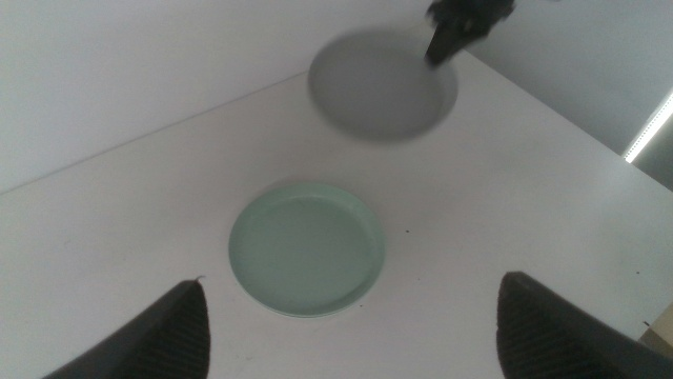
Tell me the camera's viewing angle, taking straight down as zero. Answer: 39°.
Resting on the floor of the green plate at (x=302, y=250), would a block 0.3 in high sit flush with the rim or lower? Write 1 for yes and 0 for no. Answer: 1
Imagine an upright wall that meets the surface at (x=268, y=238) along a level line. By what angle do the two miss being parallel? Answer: 89°.
